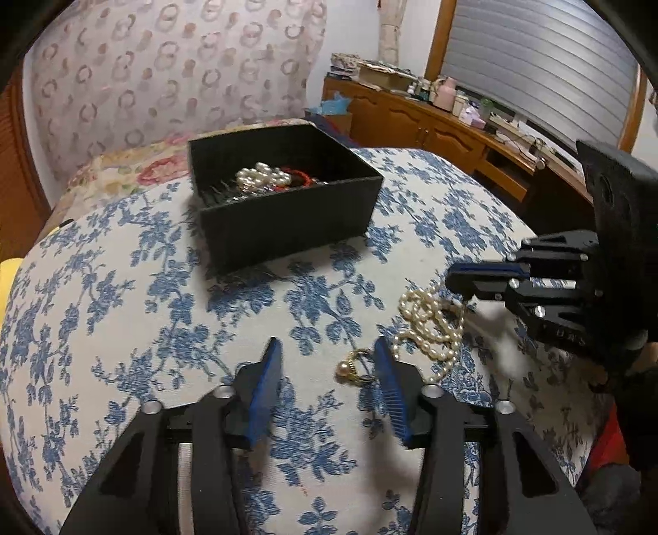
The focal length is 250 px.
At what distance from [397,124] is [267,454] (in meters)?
1.73

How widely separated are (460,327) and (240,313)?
0.15 m

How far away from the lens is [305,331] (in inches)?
5.83

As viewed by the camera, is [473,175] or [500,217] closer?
[500,217]

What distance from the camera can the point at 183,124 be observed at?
1.41 metres

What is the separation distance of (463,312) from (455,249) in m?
0.08

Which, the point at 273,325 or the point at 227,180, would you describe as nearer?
the point at 273,325

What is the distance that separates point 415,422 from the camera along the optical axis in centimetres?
6.6

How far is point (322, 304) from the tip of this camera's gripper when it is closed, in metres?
0.04

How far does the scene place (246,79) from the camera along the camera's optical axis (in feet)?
4.58

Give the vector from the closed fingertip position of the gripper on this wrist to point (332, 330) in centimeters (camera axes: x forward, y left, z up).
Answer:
(2.1, -0.2, 0.4)

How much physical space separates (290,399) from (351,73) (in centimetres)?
221.0

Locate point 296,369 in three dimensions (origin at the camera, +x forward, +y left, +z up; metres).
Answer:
(0.132, 0.018, -0.049)

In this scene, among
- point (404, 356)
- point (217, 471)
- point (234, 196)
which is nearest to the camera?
point (217, 471)

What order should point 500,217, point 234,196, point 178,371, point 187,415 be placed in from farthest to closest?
1. point 500,217
2. point 234,196
3. point 178,371
4. point 187,415

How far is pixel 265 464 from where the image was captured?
97 mm

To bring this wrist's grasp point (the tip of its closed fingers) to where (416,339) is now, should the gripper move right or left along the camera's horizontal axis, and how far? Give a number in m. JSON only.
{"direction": "right", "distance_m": 0.056}

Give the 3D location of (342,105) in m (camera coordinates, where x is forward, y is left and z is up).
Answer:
(1.572, -0.105, 1.304)

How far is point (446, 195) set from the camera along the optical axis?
293mm

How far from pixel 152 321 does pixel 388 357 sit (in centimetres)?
14.3

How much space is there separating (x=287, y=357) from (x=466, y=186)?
35.9cm

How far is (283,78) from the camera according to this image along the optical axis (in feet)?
4.99

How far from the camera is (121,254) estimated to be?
161 mm

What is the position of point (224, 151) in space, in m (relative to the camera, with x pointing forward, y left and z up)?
(0.204, 0.099, 0.122)

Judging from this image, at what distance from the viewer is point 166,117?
1.28 m

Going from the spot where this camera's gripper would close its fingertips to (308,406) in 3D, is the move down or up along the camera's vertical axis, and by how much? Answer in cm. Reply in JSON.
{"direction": "down", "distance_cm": 3.1}

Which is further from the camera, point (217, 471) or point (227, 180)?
point (227, 180)
